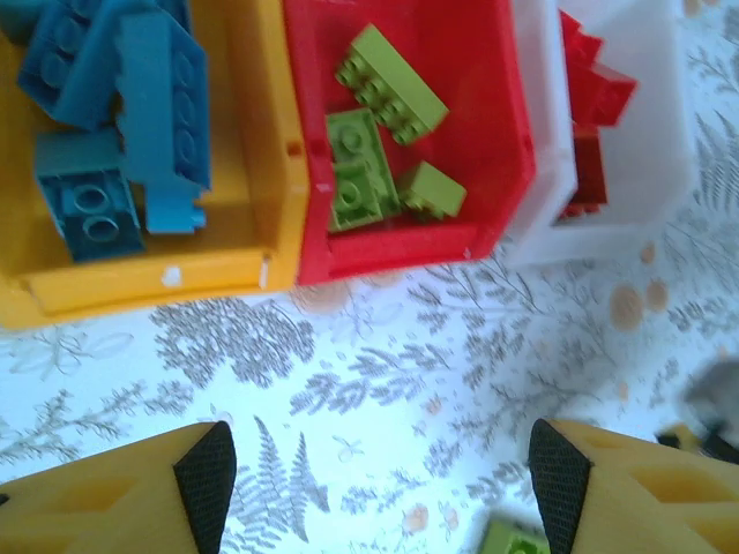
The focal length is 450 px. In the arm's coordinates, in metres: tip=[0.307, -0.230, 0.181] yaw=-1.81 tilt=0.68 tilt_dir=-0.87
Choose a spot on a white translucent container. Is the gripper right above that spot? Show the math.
White translucent container: pixel (650, 155)
Where the gripper would land: (249, 366)
Error right in the image ≈ 0.254 m
Error up in the image ≈ 0.132 m
Image right, in the arm's axes = (cos(yaw), sin(yaw)) = (cos(-1.81), sin(-1.81)) = (-0.237, -0.972)
Image up, in the arm's axes = (-sin(yaw), cos(yaw)) = (0.972, -0.237)
Move = error right * image right + error up * image up = 0.254 * (-0.237, -0.972) + 0.132 * (0.972, -0.237) = (0.068, -0.278) m
New position = tip + move = (0.307, -0.230) + (0.068, -0.278) = (0.375, -0.508) m
Distance to move = sqrt(0.068^2 + (-0.278)^2) = 0.286 m
Lined up (within 0.02 m)? 0.286 >= 0.02, so no
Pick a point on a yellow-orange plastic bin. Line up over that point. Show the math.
Yellow-orange plastic bin: pixel (245, 253)
Where the gripper would land: (249, 366)
Error right in the image ≈ -0.009 m
Error up in the image ≈ 0.055 m
Image right, in the arm's axes = (cos(yaw), sin(yaw)) = (cos(-1.81), sin(-1.81)) = (-0.237, -0.972)
Image up, in the arm's axes = (-sin(yaw), cos(yaw)) = (0.972, -0.237)
Move = error right * image right + error up * image up = -0.009 * (-0.237, -0.972) + 0.055 * (0.972, -0.237) = (0.056, -0.004) m
New position = tip + move = (0.307, -0.230) + (0.056, -0.004) = (0.363, -0.234) m
Distance to move = sqrt(0.056^2 + (-0.004)^2) = 0.056 m
Lined up before moving (within 0.02 m)? 0.056 >= 0.02, so no
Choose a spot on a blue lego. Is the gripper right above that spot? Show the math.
Blue lego: pixel (83, 185)
Where the gripper would land: (249, 366)
Error right in the image ≈ -0.075 m
Error up in the image ≈ 0.084 m
Image right, in the arm's axes = (cos(yaw), sin(yaw)) = (cos(-1.81), sin(-1.81)) = (-0.237, -0.972)
Image up, in the arm's axes = (-sin(yaw), cos(yaw)) = (0.972, -0.237)
Move = error right * image right + error up * image up = -0.075 * (-0.237, -0.972) + 0.084 * (0.972, -0.237) = (0.099, 0.053) m
New position = tip + move = (0.307, -0.230) + (0.099, 0.053) = (0.406, -0.177) m
Distance to move = sqrt(0.099^2 + 0.053^2) = 0.112 m
Lined up (within 0.02 m)? 0.112 >= 0.02, so no
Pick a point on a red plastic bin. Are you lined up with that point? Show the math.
Red plastic bin: pixel (457, 43)
Where the gripper would land: (249, 366)
Error right in the image ≈ 0.111 m
Error up in the image ≈ 0.186 m
Image right, in the arm's axes = (cos(yaw), sin(yaw)) = (cos(-1.81), sin(-1.81)) = (-0.237, -0.972)
Image up, in the arm's axes = (-sin(yaw), cos(yaw)) = (0.972, -0.237)
Move = error right * image right + error up * image up = 0.111 * (-0.237, -0.972) + 0.186 * (0.972, -0.237) = (0.154, -0.152) m
New position = tip + move = (0.307, -0.230) + (0.154, -0.152) = (0.461, -0.382) m
Distance to move = sqrt(0.154^2 + (-0.152)^2) = 0.216 m
Lined up (within 0.02 m)? 0.216 >= 0.02, so no
